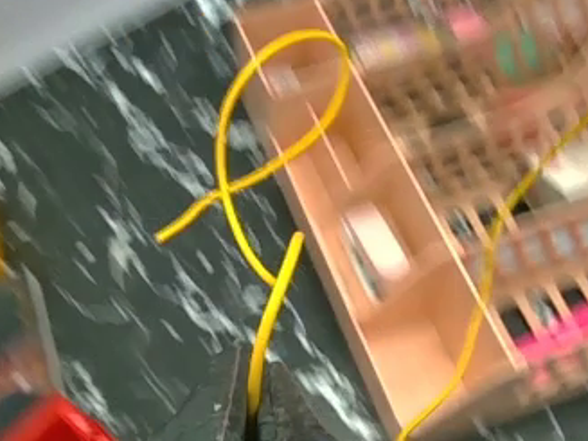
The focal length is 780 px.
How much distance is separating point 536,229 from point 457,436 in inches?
5.54

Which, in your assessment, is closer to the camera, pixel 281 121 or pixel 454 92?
pixel 281 121

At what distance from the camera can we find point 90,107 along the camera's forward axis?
661mm

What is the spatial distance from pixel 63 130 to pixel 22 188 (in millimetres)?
64

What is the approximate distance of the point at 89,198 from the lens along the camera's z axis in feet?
1.990

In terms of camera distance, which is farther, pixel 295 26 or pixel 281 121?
pixel 295 26

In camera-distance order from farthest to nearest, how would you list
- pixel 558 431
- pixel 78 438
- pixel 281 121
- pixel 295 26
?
pixel 295 26 → pixel 281 121 → pixel 558 431 → pixel 78 438

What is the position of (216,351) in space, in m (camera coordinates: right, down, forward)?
(-0.054, 0.091, 0.533)

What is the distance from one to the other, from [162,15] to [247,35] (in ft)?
0.512

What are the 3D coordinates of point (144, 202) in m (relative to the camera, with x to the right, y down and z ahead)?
(-0.117, -0.013, 0.604)

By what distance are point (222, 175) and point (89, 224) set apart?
10.9cm

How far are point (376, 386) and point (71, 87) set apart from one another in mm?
378

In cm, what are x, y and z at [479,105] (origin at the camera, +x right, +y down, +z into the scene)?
(14.7, -9.1, 63.9)

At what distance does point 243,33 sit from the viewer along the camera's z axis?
0.597 metres

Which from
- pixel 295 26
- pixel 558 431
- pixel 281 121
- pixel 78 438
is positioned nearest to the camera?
pixel 78 438

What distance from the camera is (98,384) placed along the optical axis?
518 mm

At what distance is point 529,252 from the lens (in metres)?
0.514

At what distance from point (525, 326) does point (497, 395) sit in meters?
0.101

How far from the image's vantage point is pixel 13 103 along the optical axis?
0.666m

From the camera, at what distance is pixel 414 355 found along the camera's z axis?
0.526 metres

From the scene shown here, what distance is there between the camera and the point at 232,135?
640mm

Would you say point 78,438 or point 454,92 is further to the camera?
point 454,92

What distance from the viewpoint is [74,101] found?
665mm
